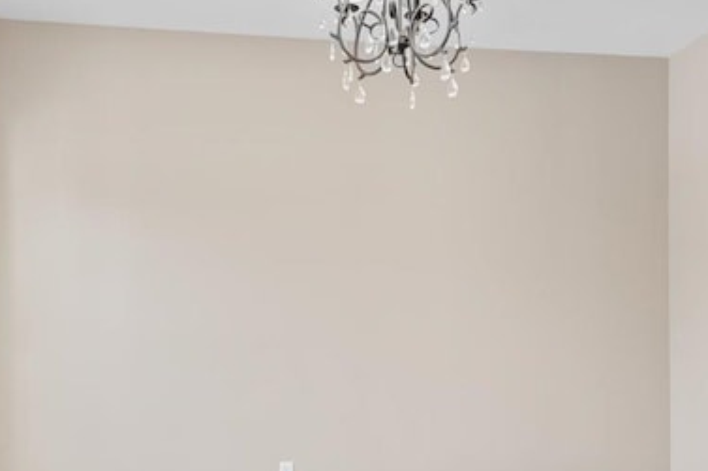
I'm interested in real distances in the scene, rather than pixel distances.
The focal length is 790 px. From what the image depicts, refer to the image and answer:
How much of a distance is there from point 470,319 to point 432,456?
83cm

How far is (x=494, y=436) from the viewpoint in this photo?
4578mm

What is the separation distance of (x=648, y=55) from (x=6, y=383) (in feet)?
13.8

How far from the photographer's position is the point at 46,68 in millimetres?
4408

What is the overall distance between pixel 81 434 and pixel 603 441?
9.94 ft

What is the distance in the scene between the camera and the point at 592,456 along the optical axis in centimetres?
465

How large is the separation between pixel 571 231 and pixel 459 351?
101 centimetres

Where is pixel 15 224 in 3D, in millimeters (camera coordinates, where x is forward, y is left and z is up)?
(4307, 1820, 55)

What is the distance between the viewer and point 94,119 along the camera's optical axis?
4.42 metres

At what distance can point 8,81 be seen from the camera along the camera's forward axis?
437cm

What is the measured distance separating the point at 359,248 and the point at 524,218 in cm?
103

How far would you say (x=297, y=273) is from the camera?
450 centimetres

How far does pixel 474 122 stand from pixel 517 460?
6.66ft

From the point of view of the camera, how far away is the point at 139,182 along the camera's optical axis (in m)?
4.42

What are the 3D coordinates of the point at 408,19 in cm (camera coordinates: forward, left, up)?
(295, -20, 78)

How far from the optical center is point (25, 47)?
4.40 m

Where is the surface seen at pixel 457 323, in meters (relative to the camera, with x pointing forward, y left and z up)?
(4.62, -0.61, -0.52)

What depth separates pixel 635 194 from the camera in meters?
4.85
